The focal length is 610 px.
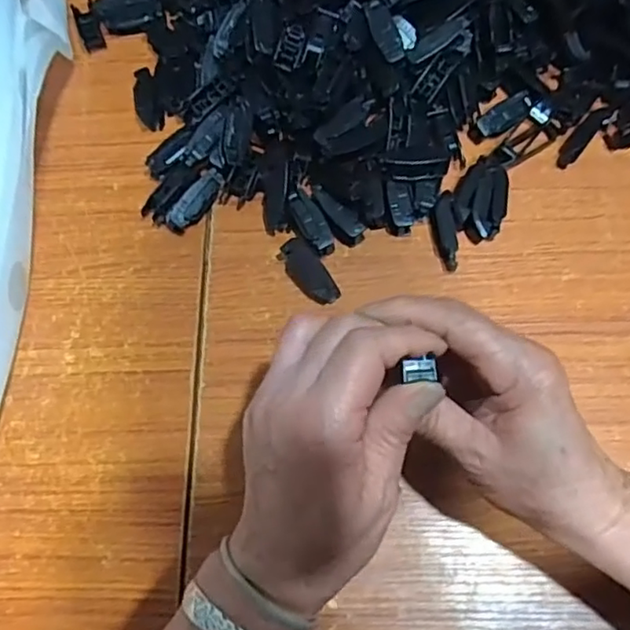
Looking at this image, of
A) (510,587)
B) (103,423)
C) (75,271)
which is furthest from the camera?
(75,271)

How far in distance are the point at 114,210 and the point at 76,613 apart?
0.865 ft

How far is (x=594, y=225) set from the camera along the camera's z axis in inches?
16.39

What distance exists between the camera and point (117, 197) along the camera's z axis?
1.454ft

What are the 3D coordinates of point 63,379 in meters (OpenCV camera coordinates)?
(-0.165, 0.042, 0.397)

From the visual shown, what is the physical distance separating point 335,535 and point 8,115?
0.37m

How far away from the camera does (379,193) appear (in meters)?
0.41

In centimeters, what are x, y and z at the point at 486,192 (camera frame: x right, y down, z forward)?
(11.6, -8.3, 41.0)

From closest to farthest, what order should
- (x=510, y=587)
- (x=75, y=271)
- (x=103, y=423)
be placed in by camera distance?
1. (x=510, y=587)
2. (x=103, y=423)
3. (x=75, y=271)

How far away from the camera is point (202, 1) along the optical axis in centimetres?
45.9

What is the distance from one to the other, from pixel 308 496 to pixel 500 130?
31.2 cm

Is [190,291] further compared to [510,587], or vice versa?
[190,291]

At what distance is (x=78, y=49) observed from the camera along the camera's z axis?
1.604 ft

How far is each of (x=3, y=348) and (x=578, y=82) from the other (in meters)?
0.43

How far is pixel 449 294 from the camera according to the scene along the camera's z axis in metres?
0.40

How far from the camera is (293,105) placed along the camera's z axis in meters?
0.42

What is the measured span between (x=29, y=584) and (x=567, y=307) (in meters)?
0.37

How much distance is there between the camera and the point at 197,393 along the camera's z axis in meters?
0.39

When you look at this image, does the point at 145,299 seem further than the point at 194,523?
Yes

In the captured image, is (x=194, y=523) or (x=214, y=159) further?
(x=214, y=159)

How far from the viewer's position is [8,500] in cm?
37.0

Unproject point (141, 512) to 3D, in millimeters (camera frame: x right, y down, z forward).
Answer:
(-104, 119, 365)

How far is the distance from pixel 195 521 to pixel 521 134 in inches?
13.60
